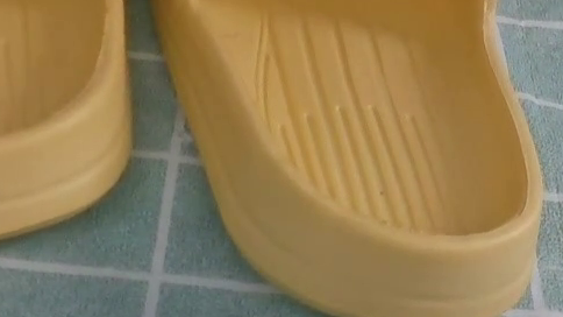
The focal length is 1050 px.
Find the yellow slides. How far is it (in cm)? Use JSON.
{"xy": [337, 100], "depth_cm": 27.8}
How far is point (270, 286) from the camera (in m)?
0.248
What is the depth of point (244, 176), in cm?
23.7
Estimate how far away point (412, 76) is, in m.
0.289
